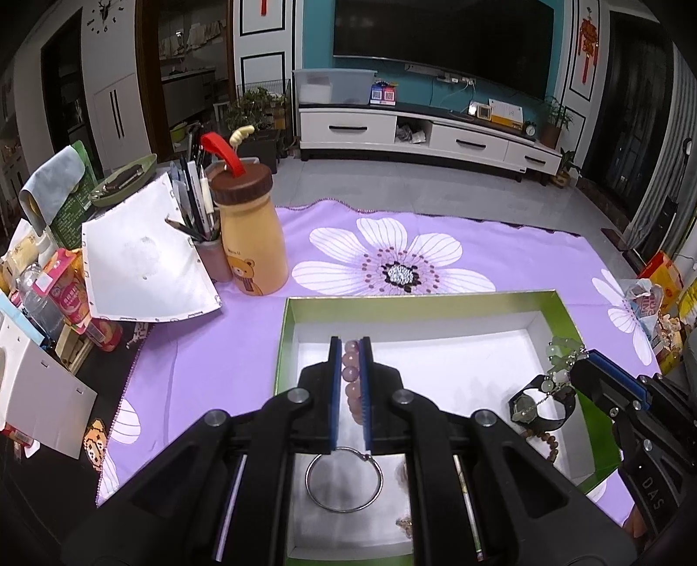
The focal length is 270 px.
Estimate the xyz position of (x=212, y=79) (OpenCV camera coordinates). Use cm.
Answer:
(-182.7, -263.2, 251.3)

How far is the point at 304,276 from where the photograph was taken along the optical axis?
0.328m

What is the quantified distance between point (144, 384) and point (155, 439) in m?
0.063

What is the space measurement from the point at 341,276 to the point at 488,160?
181.7cm

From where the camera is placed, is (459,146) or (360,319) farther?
(459,146)

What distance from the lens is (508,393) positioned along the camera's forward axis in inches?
8.65

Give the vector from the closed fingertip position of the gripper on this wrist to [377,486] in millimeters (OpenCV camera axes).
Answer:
(23, 133, 34)

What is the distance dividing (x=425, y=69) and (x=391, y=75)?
258 millimetres

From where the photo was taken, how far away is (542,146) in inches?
59.58

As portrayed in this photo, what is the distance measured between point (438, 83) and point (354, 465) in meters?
2.120

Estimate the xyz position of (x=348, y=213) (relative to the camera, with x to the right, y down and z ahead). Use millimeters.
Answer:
(-1, -100, 421)

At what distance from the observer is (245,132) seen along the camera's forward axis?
23.7cm

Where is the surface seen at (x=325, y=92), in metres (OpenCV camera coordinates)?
(-0.142, -1.110, 1.335)

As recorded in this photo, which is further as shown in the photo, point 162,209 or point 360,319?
point 162,209

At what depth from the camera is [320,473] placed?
17.2 centimetres

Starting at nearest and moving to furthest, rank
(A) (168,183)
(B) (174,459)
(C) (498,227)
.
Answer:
(B) (174,459)
(A) (168,183)
(C) (498,227)

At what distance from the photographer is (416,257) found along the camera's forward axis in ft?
1.184

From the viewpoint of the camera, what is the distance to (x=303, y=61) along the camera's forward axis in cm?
137.4

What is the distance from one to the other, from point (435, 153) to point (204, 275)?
1.735 metres

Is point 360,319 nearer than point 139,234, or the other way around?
point 360,319

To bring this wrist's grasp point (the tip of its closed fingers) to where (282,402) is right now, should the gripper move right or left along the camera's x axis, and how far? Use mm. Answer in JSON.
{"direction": "left", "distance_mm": 20}

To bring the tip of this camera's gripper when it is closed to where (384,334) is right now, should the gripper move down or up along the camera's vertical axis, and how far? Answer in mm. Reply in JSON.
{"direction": "down", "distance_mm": 21}

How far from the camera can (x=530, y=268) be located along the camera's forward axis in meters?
0.357

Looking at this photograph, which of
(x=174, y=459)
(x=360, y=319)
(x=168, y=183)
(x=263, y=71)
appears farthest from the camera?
(x=263, y=71)

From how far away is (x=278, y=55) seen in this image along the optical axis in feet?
4.309

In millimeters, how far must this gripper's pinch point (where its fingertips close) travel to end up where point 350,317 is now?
98

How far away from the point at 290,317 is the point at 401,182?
146.7 centimetres
